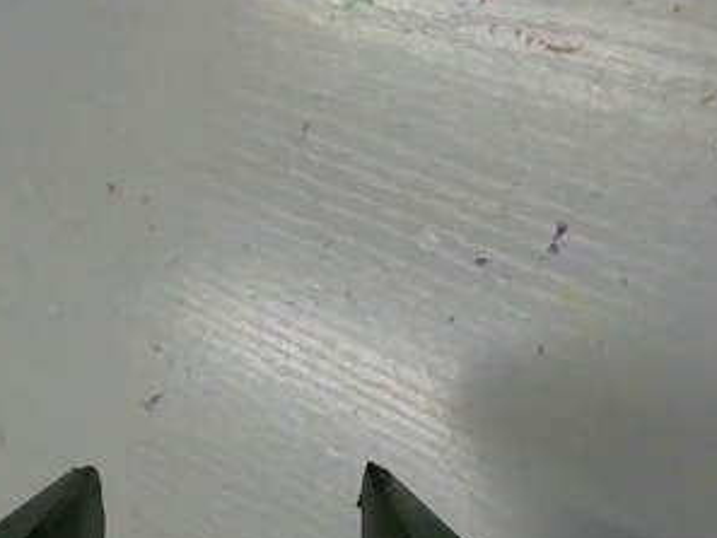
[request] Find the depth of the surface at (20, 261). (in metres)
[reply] 0.259
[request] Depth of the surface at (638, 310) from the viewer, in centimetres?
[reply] 18.5
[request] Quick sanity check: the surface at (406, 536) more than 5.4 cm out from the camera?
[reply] Yes
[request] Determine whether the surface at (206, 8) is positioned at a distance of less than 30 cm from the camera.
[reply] Yes
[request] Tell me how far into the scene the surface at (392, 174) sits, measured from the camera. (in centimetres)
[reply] 20.9
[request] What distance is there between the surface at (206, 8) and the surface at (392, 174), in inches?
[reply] 2.5
